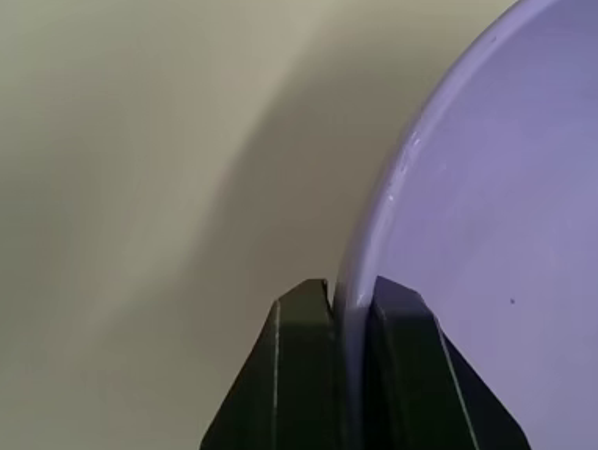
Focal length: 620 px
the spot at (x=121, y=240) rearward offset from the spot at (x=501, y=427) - 8.5 cm
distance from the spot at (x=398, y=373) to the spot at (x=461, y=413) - 0.8 cm
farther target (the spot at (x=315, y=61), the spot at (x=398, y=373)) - the spot at (x=315, y=61)
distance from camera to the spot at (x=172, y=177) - 15.5 cm
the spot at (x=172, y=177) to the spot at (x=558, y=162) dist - 8.9 cm
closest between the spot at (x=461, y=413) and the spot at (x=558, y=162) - the spot at (x=461, y=413)
